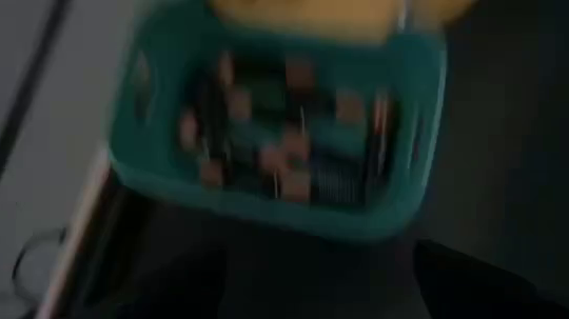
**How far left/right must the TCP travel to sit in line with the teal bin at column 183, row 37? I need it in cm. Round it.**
Left by 7 cm.

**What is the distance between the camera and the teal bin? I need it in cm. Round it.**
19 cm.

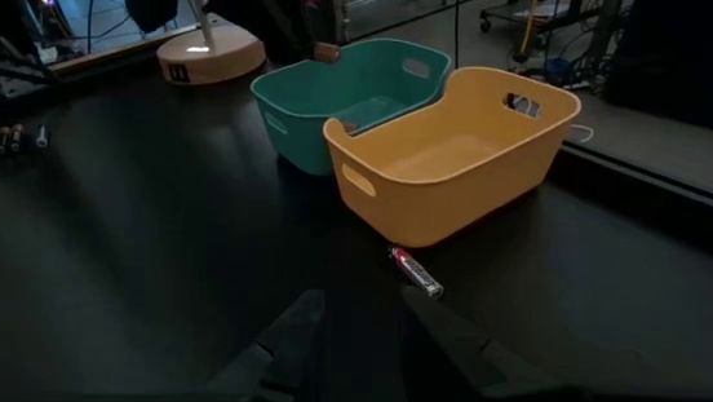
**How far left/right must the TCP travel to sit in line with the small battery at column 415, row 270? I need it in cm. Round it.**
Right by 5 cm.

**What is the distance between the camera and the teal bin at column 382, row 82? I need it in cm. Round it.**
42 cm.

